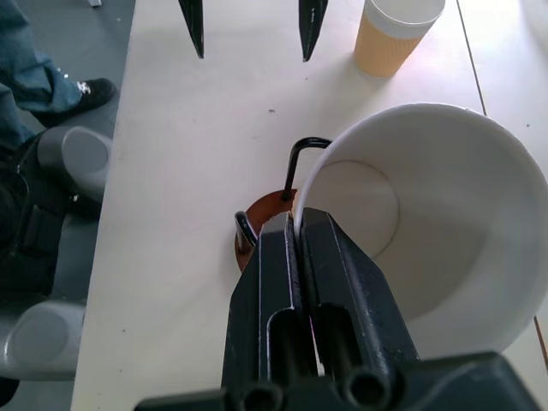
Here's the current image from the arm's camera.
Query: What's the difference between how far the spot at 340,26 is and how far the spot at 276,197 is from the camera? Reply in plain English.
Result: Something like 9.0 centimeters.
Query: What's the difference between how far the spot at 505,87 is and how far the spot at 334,309 is from the camera? Reply in plain English.
Result: Something like 33.8 centimeters.
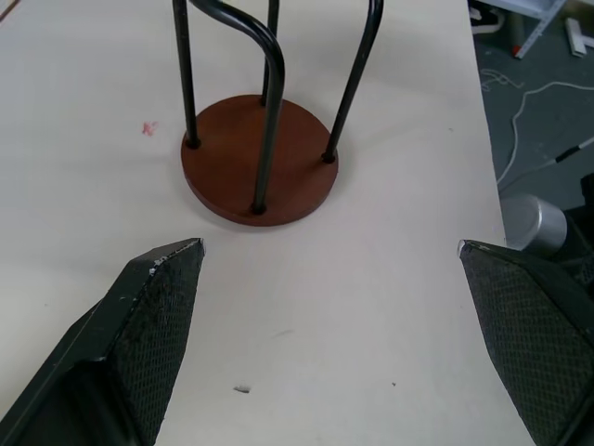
Query: What's the difference between how far the spot at 310,121 is and how far the spot at 236,199 is from the camera? Reply in plain English.
Result: Something like 3.6 centimeters.
Query: What's the difference between how far the spot at 303,228 is and how far the spot at 174,270 is from the camera? Reply in plain English.
Result: Something like 14.3 centimeters.
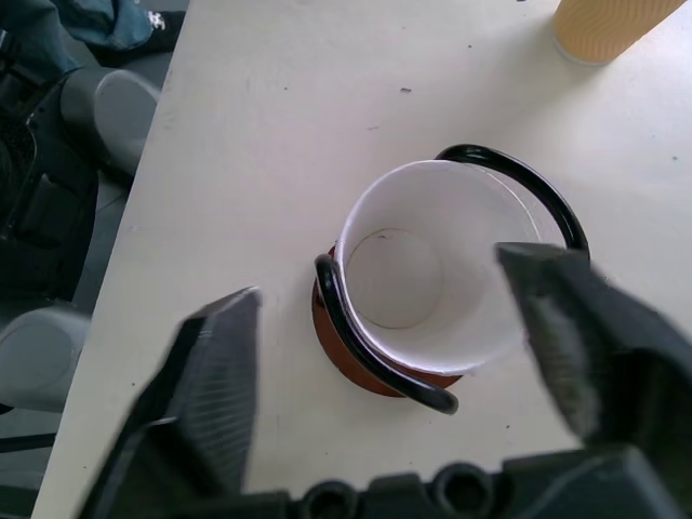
Query: What's the difference between how far the spot at 71,160 is and how far the spot at 475,115 is from the camera? Reply in plain English.
Result: Something like 8.9 centimeters.
Query: What's the difference between how far the spot at 76,274 is and how far the spot at 236,37 is from the camera? Reply in plain English.
Result: Something like 12.5 centimeters.
